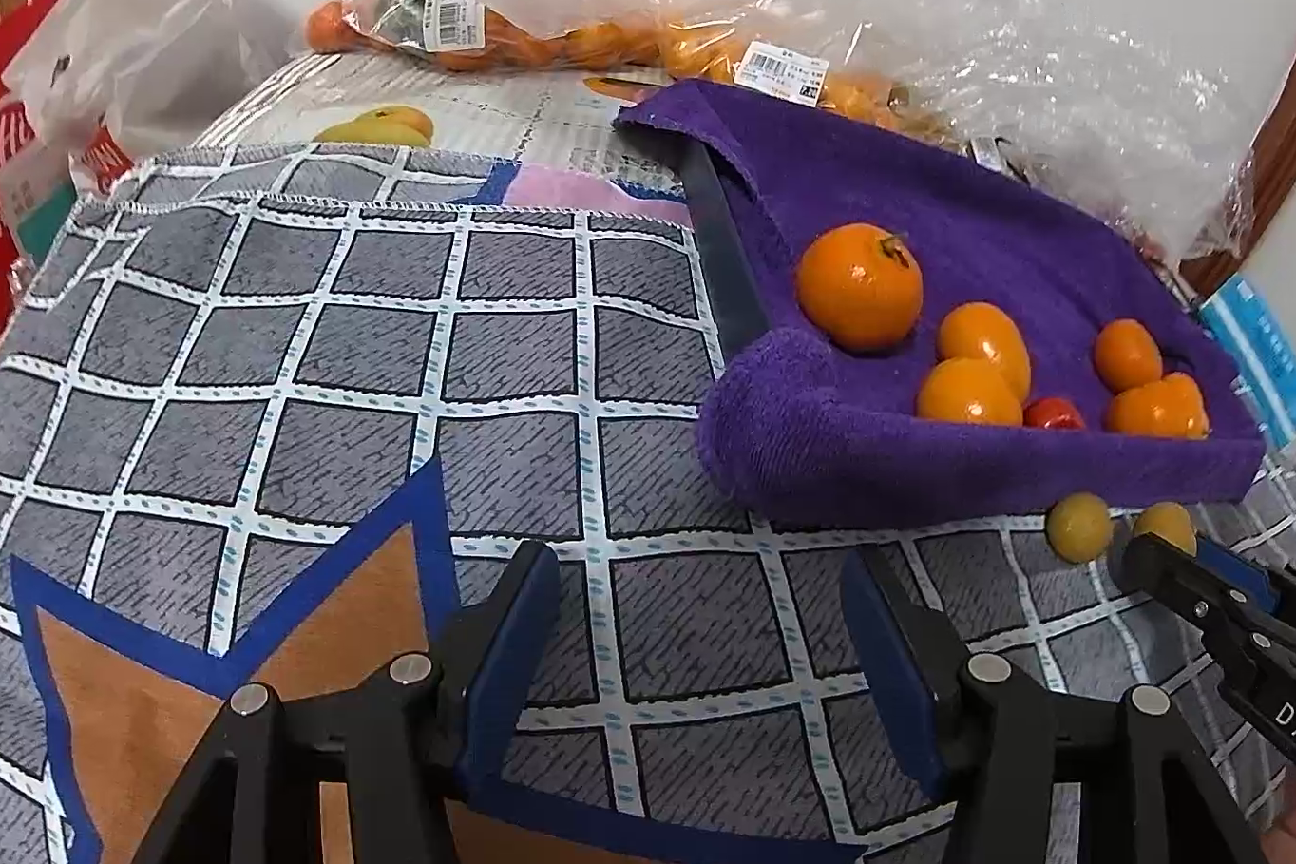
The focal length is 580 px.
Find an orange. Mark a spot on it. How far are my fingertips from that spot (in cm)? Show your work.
Where the fingertips would meet: at (700, 558), depth: about 13.1 cm
Orange: at (856, 278), depth: about 17.2 cm
Ahead = object depth - fingertip depth = 17.2 - 13.1 = 4.1 cm
Right of the fingertips: about 4.8 cm
Down from the fingertips: about -7.4 cm
Straight-line distance = sqrt(ahead^2 + right^2 + down^2) = sqrt(4.1^2 + 4.8^2 + (-7.4)^2) = 9.7 cm
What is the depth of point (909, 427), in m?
0.130
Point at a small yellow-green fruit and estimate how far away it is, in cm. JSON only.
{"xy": [1078, 527], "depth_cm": 15.9}
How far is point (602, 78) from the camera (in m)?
0.308
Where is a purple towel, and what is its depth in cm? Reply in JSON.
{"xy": [809, 432], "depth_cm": 12.6}
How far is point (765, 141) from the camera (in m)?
0.259
